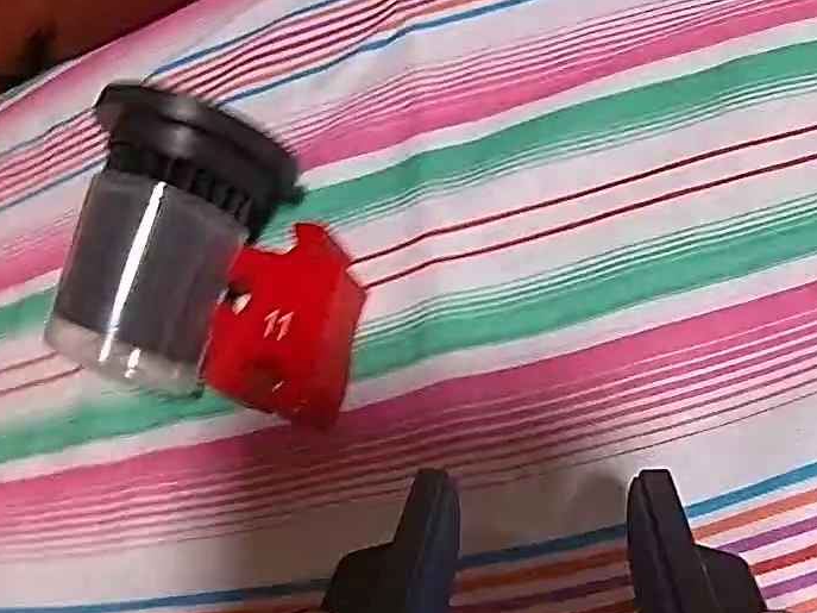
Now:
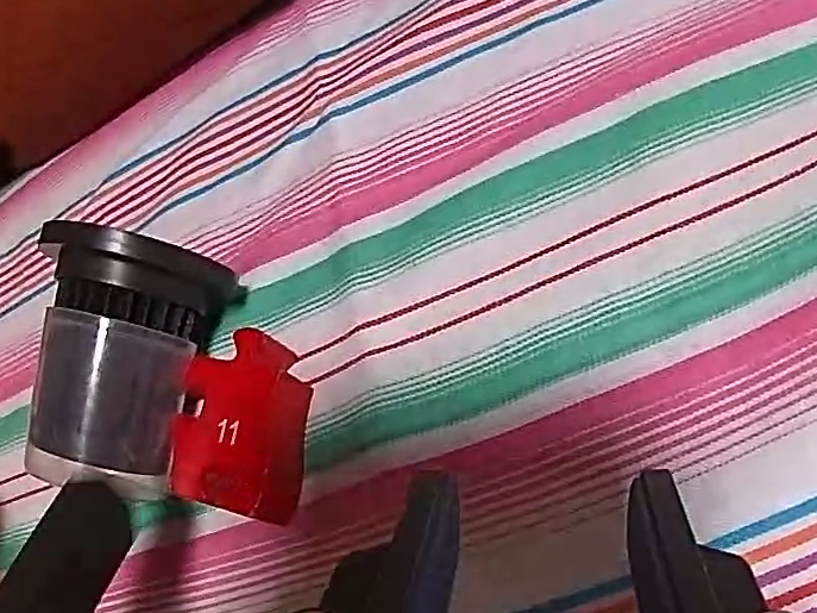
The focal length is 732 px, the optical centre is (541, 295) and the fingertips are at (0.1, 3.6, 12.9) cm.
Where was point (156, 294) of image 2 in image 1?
[218, 173]
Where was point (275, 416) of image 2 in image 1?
[327, 315]
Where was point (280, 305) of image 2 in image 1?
[339, 207]
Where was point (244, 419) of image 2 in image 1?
[295, 313]
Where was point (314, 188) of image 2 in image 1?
[388, 95]
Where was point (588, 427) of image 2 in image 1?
[660, 354]
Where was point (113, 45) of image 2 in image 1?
out of view
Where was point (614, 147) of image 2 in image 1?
[700, 91]
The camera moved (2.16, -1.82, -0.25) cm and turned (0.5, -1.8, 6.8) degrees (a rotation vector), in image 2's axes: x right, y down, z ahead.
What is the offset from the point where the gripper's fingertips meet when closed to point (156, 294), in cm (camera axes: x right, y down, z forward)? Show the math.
In image 1: (218, 173)
Lens distortion: too large to triangulate
Estimated depth ≈ 15.9 cm
Right of the camera ≈ -9.3 cm
Down from the camera ≈ 0.0 cm
From the fingertips = (right, down, depth) - fingertips = (-9.3, 0.0, 15.9) - (0.1, 3.6, 12.9) = (-9.4, -3.6, 3.0) cm
Between the fingers? no
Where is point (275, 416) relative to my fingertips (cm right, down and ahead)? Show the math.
In image 1: (327, 315)
Lens distortion: too large to triangulate
Estimated depth ≈ 16.5 cm
Right of the camera ≈ -6.4 cm
Down from the camera ≈ 2.9 cm
From the fingertips = (right, down, depth) - fingertips = (-6.4, 2.9, 16.5) - (0.1, 3.6, 12.9) = (-6.5, -0.7, 3.6) cm
Between the fingers? no
